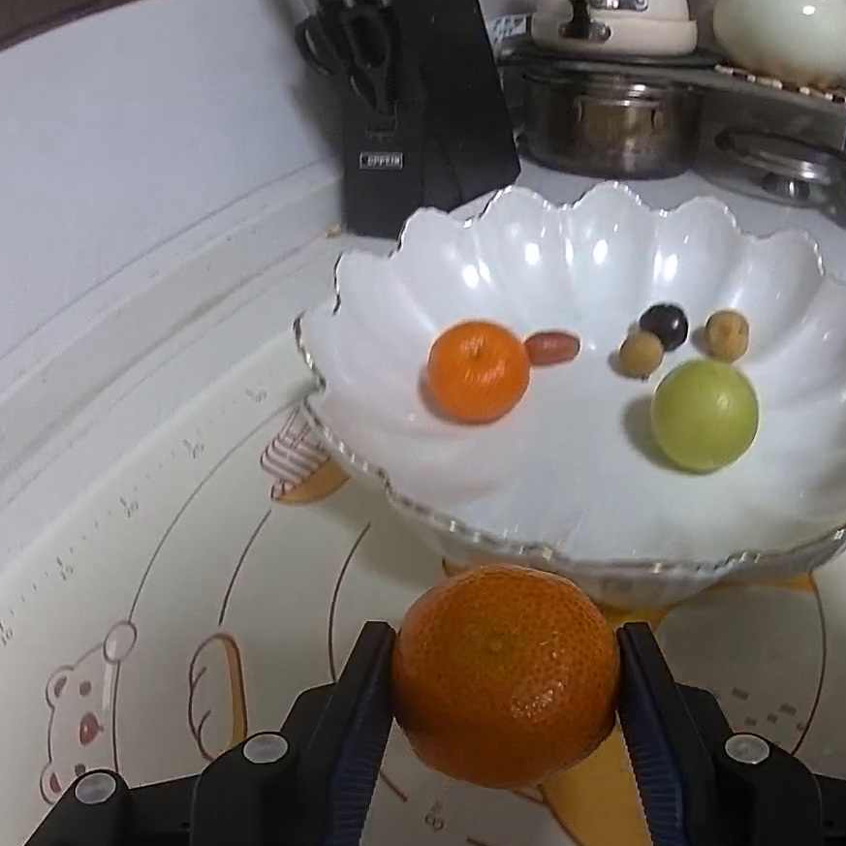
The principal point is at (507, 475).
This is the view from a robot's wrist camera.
(1) how far is the large orange mandarin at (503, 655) from the camera along each axis (x right, y down, z forward)? give three numbers in millimetres.
Solution: (0, 29, 100)
